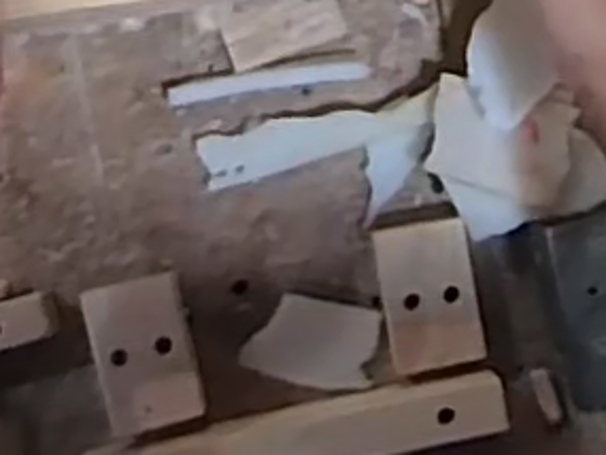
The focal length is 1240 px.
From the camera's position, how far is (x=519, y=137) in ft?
2.079

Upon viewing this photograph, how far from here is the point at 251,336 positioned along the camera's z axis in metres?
0.680

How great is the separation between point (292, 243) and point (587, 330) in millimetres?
167

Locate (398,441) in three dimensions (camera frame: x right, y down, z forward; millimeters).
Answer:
(50, 110, 639)

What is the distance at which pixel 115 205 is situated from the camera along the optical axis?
2.214ft

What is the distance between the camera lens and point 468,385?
0.644 meters

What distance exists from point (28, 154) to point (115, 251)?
0.069 metres

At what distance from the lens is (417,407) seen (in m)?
0.640

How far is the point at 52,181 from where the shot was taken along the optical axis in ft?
2.223

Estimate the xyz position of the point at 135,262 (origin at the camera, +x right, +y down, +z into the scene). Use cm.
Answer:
(-9.1, 1.9, 68.3)

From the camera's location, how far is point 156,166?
676 mm

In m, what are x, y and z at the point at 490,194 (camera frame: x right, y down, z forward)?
(0.098, -0.017, 0.643)

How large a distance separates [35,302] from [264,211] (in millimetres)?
129

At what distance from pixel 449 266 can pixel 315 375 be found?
9.5 cm

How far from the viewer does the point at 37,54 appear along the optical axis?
664 mm

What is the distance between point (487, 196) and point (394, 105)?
7.0 cm

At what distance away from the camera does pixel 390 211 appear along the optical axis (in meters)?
0.670
